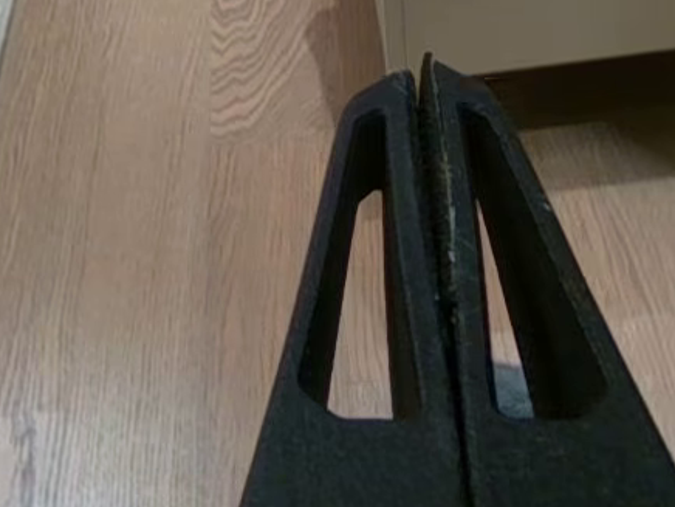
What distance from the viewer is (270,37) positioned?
1189mm

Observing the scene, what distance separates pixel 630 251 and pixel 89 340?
521 mm

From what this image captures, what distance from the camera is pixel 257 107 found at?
111.6 centimetres

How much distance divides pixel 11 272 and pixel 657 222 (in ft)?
2.11

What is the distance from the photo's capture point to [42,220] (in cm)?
104.8

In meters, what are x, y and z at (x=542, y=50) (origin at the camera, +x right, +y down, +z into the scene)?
(0.196, -0.199, 0.956)

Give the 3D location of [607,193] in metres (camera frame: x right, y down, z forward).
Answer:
(0.268, -0.063, 1.003)

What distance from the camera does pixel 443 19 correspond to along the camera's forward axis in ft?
2.99

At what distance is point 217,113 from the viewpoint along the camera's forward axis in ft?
3.67

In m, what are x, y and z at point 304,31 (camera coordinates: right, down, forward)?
(-0.045, -0.271, 1.191)

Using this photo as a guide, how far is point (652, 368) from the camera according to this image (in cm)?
88.6

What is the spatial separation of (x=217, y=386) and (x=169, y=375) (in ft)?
0.16

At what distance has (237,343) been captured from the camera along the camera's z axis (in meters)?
0.94

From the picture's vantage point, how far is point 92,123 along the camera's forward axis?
1.13 m

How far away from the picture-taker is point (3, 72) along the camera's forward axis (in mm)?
1194
